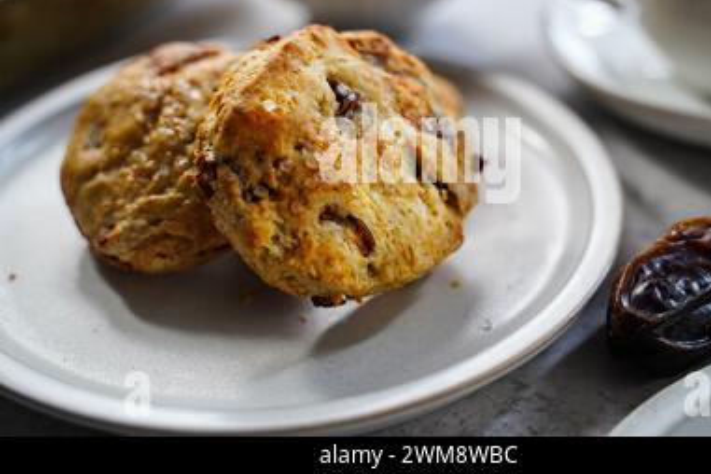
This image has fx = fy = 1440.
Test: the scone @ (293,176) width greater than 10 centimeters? no
